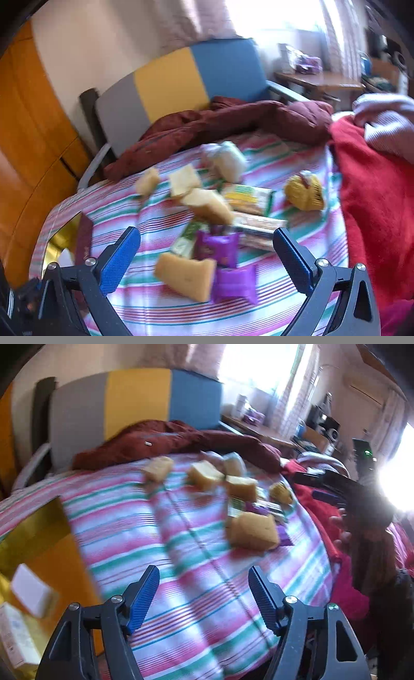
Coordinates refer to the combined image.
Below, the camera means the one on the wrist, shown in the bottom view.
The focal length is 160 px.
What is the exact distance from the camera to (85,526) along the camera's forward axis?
0.235 meters

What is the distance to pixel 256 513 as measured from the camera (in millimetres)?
309

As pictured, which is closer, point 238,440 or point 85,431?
point 238,440

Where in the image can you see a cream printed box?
(15,635)

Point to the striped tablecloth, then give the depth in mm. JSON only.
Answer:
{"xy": [181, 550], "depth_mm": 252}

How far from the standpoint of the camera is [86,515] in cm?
25.1

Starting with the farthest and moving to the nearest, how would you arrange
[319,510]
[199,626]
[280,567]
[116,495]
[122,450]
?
[319,510] → [122,450] → [116,495] → [280,567] → [199,626]

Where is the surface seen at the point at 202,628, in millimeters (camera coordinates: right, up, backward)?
(-1, -140, -182)

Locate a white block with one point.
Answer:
[32,592]

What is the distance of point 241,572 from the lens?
0.803 ft

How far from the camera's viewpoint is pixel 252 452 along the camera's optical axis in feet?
1.702

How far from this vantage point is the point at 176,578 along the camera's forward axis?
22.8 centimetres

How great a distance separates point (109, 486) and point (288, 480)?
56.8 cm

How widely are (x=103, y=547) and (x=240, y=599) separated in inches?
9.01

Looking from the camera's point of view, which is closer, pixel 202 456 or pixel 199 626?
pixel 199 626

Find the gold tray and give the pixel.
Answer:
[34,530]

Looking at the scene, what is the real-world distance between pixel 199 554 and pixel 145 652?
17.1cm

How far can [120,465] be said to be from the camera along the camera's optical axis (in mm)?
367

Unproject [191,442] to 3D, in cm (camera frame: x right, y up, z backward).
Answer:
(-4.2, 26.6, -47.1)

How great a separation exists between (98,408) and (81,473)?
58.7cm

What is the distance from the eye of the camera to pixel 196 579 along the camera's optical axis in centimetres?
22.5
